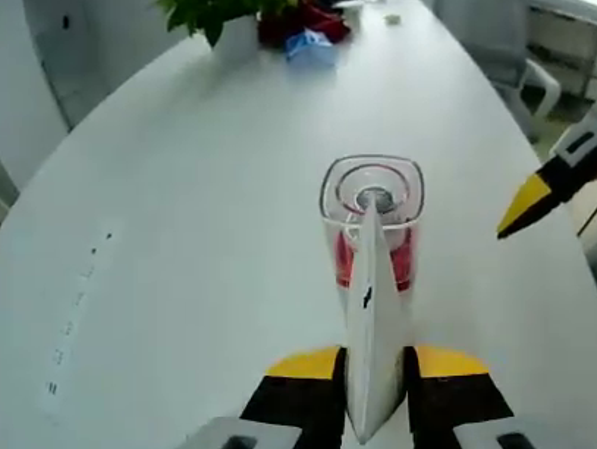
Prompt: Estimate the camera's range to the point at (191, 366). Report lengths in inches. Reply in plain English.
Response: The depth is 9.8 in.

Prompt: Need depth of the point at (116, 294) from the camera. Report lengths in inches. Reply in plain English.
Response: I'd say 12.6 in.

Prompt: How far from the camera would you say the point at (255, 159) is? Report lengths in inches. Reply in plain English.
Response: 16.7 in from the camera.

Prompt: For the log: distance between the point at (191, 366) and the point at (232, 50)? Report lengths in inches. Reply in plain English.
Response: About 28.9 in.

